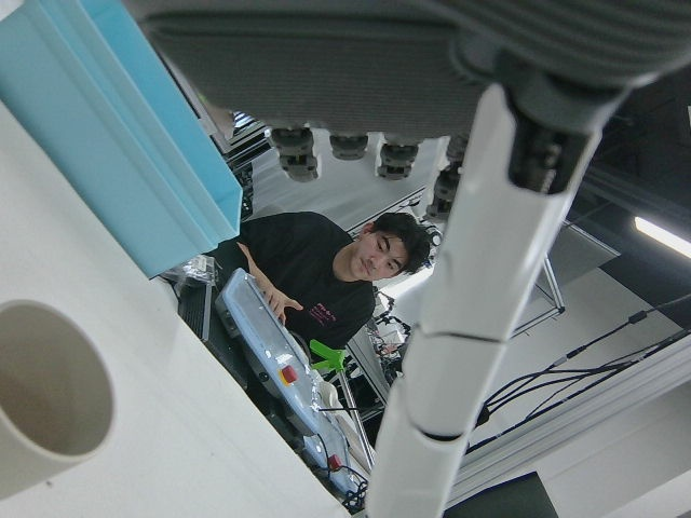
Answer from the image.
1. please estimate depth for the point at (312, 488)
around 29.9 inches
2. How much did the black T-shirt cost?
Can't tell from the photo
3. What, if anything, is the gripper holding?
Nothing that can be seen
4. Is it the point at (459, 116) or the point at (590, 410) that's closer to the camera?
the point at (459, 116)
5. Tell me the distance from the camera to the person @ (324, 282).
around 65.1 inches
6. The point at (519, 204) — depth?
around 2.9 inches
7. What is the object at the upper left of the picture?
It is a light blue plastic bin.
